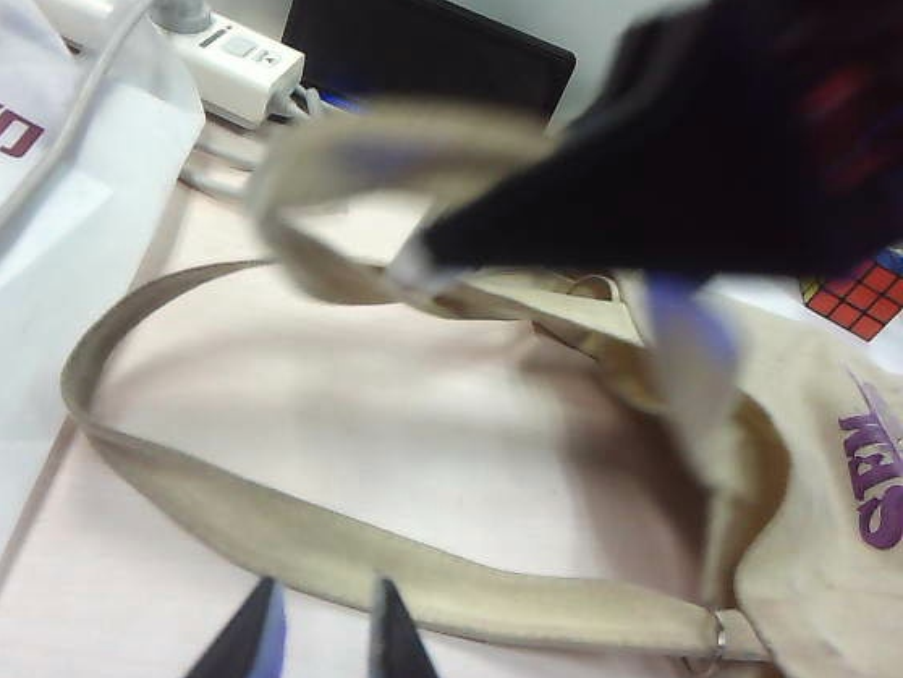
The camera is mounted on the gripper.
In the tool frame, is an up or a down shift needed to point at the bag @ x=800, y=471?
Go down.
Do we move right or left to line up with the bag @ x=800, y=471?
Confirmed: right.
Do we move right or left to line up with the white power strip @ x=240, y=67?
Confirmed: left.
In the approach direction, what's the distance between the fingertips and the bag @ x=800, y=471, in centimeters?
Close to 15.8 cm.
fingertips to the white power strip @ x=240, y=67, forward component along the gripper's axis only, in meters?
Around 0.381 m to go.
